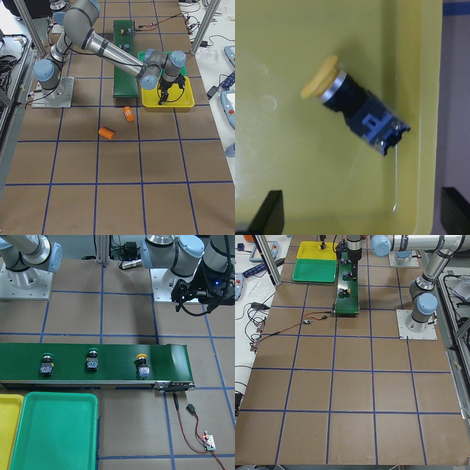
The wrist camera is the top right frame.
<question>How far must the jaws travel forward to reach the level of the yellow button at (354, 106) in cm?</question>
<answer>2.4 cm</answer>
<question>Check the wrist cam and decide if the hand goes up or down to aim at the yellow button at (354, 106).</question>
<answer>up</answer>
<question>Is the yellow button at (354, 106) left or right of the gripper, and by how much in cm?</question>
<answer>left by 0.3 cm</answer>
